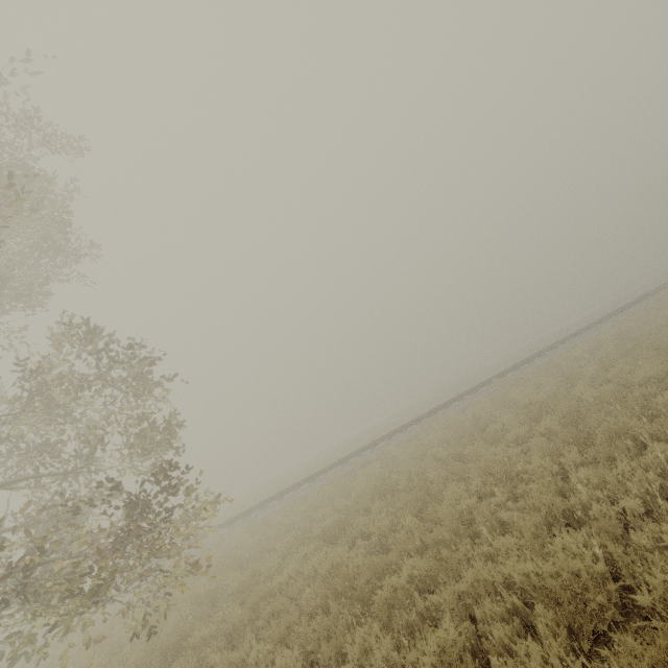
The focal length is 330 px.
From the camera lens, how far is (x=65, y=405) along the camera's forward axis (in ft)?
28.6

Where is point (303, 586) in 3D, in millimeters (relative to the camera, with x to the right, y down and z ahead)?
(-667, 5460, 7234)

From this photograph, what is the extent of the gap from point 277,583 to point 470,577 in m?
5.29

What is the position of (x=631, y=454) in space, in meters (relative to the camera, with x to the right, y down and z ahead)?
(5.09, 2.06, 5.71)

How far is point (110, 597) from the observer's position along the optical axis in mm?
6691

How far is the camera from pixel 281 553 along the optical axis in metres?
10.8

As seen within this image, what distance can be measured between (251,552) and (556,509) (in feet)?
35.6

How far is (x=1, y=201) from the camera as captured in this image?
958 centimetres

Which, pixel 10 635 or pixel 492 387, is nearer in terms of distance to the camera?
pixel 10 635

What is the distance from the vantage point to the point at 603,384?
10.4 metres

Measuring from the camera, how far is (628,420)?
21.9 ft

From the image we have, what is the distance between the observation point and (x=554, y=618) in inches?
136

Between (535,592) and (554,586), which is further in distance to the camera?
(535,592)

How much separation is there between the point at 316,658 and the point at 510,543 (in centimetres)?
343

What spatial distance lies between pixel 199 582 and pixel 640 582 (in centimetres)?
1323

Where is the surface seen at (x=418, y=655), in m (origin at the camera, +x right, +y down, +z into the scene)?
(0.91, 3.47, 3.60)

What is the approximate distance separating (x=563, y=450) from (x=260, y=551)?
33.6ft

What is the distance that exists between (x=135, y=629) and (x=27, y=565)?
2219 mm

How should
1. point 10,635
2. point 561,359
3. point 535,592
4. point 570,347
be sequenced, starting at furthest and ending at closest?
1. point 570,347
2. point 561,359
3. point 10,635
4. point 535,592

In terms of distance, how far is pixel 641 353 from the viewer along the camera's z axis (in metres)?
11.3

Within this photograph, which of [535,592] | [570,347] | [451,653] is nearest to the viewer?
[451,653]

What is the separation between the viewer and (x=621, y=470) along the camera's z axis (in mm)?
5211

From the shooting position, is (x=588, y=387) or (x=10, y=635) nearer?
(x=10, y=635)
